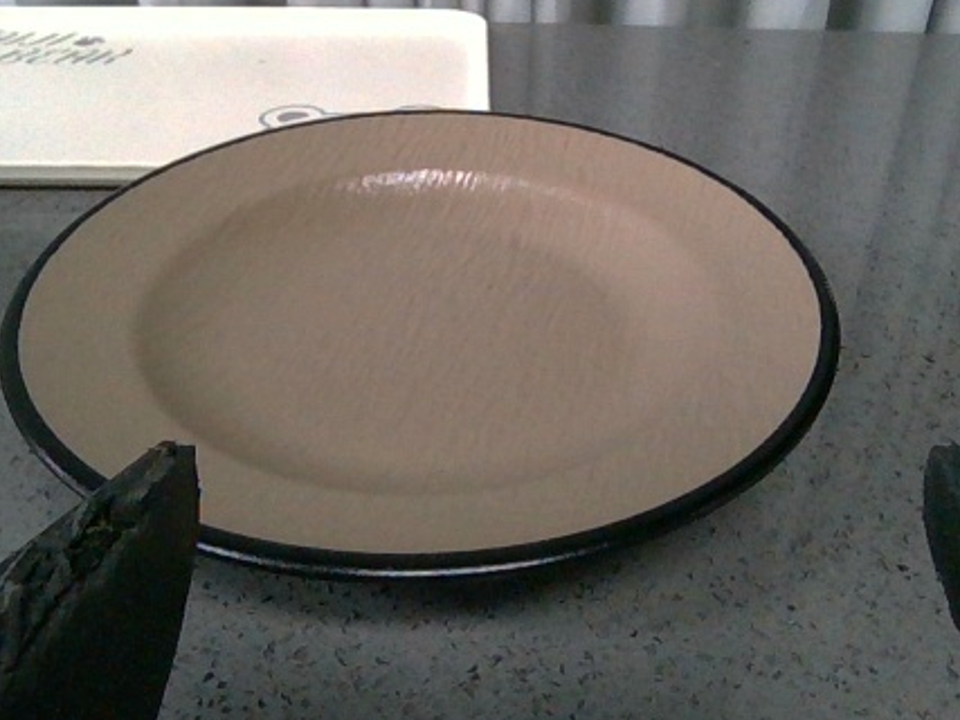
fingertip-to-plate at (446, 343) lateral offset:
1.5 centimetres left
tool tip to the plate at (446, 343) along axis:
15.4 centimetres
